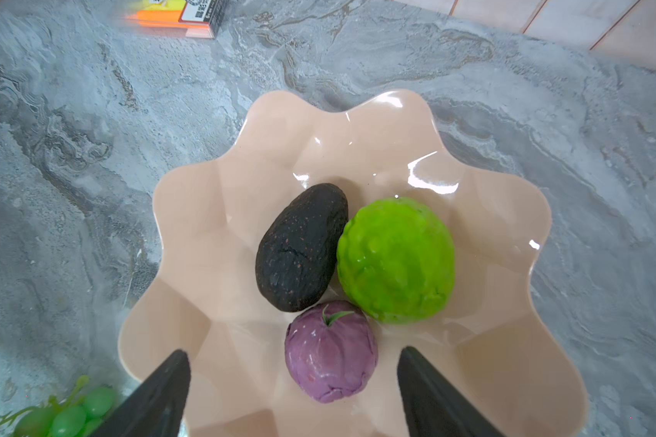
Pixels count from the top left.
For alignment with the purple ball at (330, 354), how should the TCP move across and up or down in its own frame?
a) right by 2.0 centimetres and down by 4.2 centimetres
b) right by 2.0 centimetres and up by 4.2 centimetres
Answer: a
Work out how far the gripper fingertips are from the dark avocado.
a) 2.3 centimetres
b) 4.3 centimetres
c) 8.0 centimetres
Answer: c
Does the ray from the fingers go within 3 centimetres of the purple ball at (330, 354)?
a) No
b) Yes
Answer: a
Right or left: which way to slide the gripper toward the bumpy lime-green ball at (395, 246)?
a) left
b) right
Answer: b
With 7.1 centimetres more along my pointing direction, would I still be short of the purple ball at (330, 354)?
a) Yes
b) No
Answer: b
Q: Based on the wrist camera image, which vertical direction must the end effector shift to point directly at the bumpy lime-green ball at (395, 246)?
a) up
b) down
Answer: a
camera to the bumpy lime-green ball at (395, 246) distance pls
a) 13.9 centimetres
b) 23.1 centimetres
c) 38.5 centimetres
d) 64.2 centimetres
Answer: a
